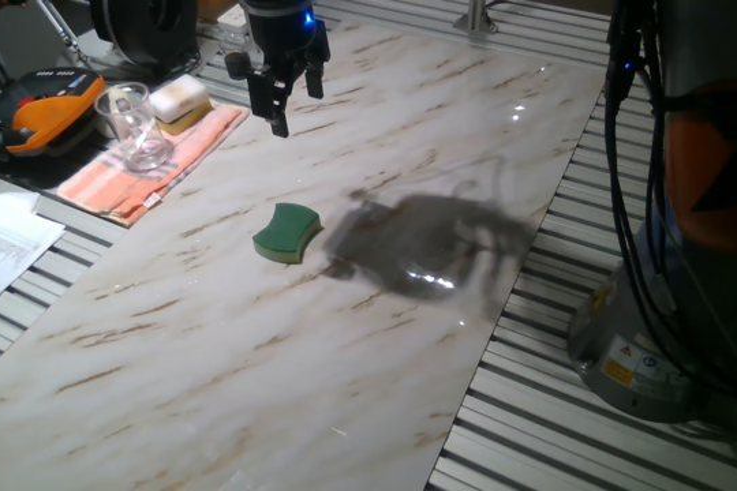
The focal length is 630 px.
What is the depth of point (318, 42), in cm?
81.4
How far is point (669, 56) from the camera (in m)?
0.490
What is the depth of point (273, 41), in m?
0.717
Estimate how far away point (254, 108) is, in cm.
75.5
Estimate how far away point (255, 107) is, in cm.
75.5
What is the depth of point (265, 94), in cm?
73.4
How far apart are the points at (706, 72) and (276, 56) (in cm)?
46.0
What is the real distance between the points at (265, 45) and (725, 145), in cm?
49.3
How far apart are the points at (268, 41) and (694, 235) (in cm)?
49.2
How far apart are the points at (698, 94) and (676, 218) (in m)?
0.106
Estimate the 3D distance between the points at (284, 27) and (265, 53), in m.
0.045
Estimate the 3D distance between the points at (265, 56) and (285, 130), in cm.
9.8
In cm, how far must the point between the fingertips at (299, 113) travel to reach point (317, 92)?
4.4
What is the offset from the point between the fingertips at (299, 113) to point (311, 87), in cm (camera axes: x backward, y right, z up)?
-1.7, 1.4, 3.9
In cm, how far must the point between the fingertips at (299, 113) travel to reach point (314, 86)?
4.6
